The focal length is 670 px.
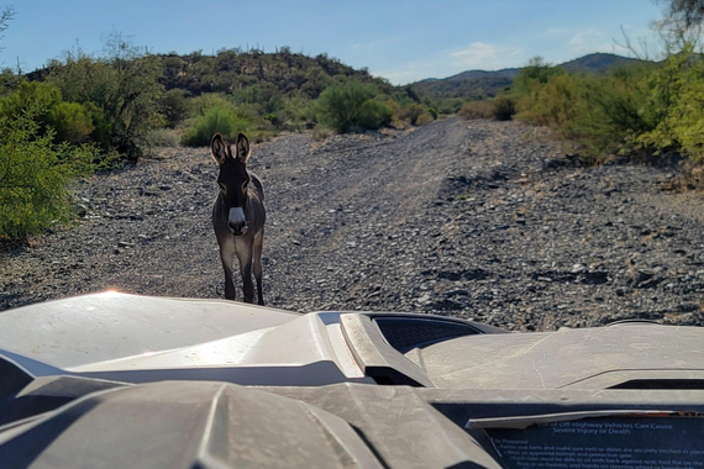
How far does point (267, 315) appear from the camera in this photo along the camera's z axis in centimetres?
256

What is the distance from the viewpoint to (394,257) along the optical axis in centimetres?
946

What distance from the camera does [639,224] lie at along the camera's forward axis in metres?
10.4

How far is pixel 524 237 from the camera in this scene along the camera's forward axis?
10211 millimetres

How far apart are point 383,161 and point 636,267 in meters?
15.1

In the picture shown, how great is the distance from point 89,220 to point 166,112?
2428cm

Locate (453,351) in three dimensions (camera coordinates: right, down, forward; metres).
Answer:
(0.36, 0.42, 2.39)

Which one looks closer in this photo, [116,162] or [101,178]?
[101,178]

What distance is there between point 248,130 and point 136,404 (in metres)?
32.9

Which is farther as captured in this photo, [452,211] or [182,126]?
[182,126]

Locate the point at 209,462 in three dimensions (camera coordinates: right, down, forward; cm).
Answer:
(-22, 35, 100)

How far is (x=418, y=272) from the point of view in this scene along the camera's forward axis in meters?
8.48

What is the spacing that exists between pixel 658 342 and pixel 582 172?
51.0ft

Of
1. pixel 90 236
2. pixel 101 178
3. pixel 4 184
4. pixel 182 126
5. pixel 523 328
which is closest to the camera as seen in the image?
pixel 523 328

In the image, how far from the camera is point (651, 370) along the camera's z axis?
70.4 inches

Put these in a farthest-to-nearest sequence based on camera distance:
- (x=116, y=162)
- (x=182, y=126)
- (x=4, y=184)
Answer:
(x=182, y=126), (x=116, y=162), (x=4, y=184)

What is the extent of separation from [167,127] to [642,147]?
24721mm

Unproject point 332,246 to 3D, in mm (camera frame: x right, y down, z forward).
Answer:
(-313, 189, 10690)

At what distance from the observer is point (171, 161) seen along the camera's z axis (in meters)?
23.0

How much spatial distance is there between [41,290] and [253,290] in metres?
2.92

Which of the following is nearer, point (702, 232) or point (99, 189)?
point (702, 232)

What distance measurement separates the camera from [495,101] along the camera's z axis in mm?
42953

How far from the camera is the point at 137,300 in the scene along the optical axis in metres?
2.46
